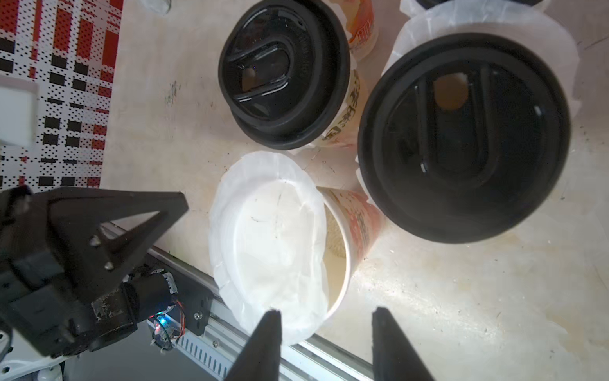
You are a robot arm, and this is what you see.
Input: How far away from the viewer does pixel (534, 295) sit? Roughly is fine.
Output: 24 centimeters
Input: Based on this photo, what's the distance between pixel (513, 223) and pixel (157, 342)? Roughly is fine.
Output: 58 centimeters
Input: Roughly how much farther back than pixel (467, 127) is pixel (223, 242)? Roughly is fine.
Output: 9 centimeters
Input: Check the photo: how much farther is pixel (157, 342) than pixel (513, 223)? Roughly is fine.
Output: 39 centimeters
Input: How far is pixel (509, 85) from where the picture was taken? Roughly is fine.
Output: 10 centimeters
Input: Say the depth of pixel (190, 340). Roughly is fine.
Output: 47 centimeters
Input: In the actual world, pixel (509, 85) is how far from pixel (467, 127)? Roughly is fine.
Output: 2 centimeters
